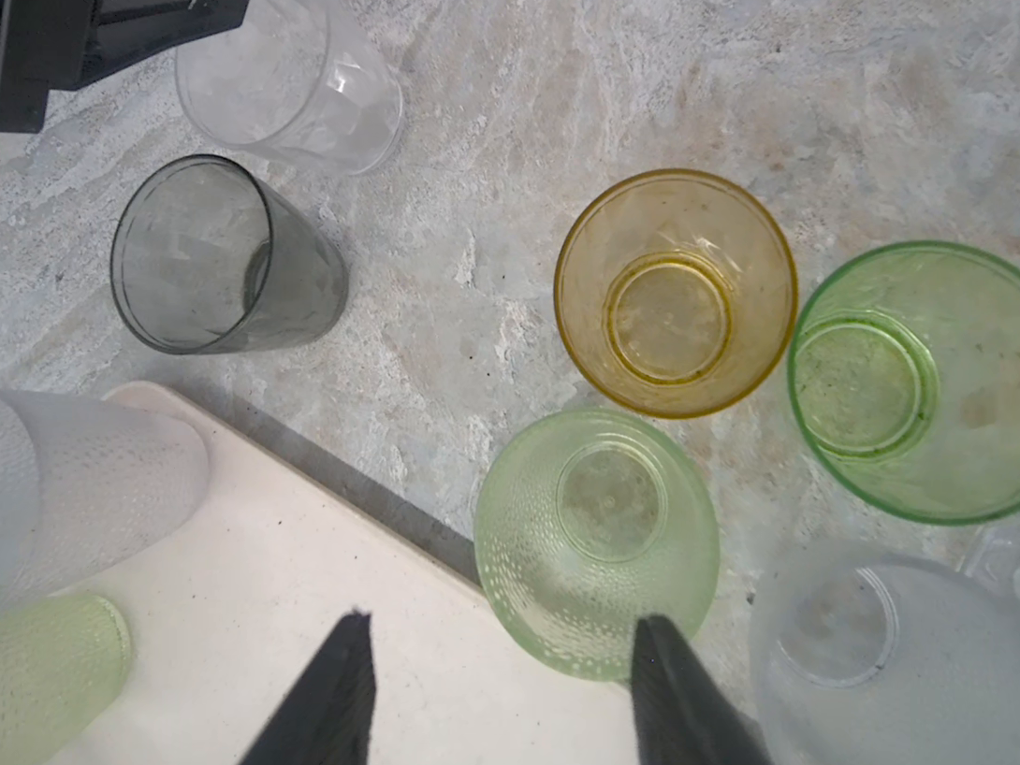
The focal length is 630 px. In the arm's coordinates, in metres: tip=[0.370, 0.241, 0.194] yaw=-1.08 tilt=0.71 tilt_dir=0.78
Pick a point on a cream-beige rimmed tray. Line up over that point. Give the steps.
Cream-beige rimmed tray: at (504, 750)
Going straight down, the gripper lands at: (578, 539)
Gap right in the image ≈ -0.041 m
Gap up in the image ≈ -0.090 m
Image right, in the arm's axes = (cos(yaw), sin(yaw)) = (cos(-1.08), sin(-1.08)) = (0.471, -0.882)
Image up, in the arm's axes = (-sin(yaw), cos(yaw)) = (0.882, 0.471)
Move = gap right × image right + gap up × image up = -0.041 × (0.471, -0.882) + (-0.090) × (0.882, 0.471) = (-0.099, -0.006) m
Goal = tip + move = (0.370, 0.241) + (-0.099, -0.006) = (0.271, 0.235) m
Distance to move = √((-0.099)² + (-0.006)²) = 0.099 m
Lined up to begin with (within 0.02 m)? 0.099 ≥ 0.02, so no
